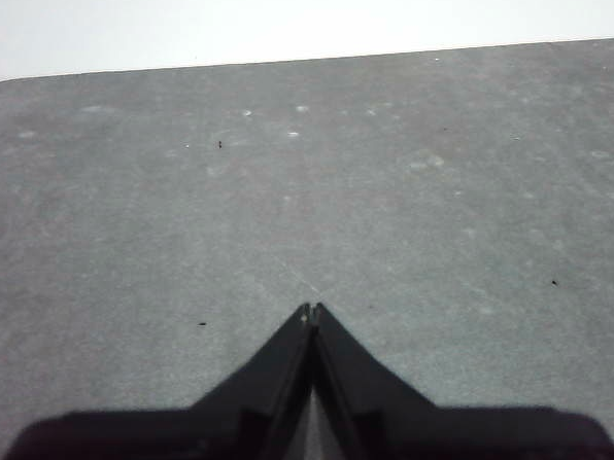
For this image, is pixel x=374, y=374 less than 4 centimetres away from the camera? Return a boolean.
False
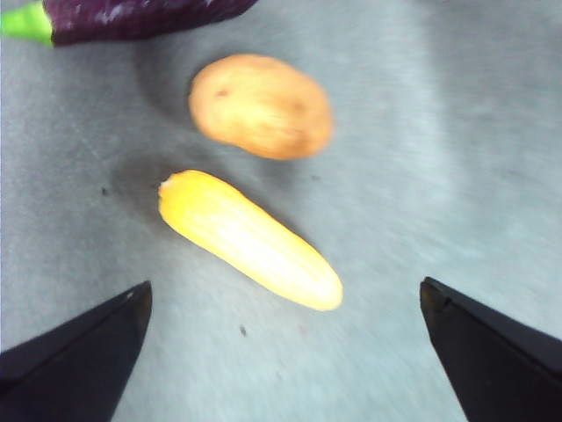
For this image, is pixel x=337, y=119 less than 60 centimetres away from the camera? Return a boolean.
True
